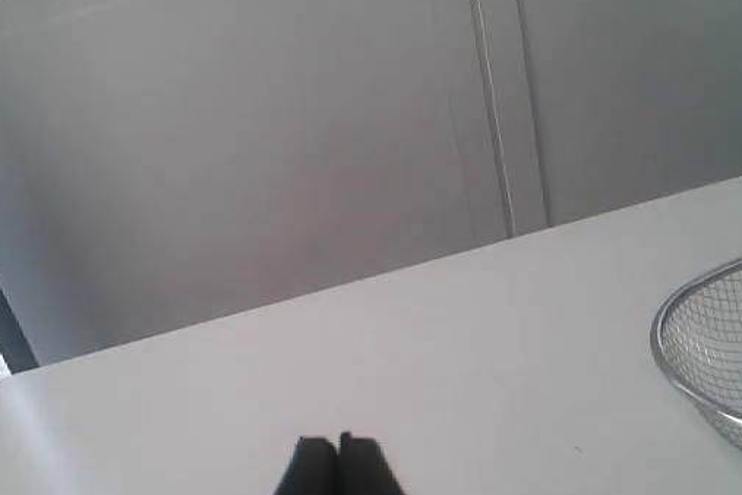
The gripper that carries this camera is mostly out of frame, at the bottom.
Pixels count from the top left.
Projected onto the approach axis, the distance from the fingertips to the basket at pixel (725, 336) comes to 303 mm.
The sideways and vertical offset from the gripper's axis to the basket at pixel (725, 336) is 238 mm right and 104 mm down.
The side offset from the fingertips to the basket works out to 238 mm right.
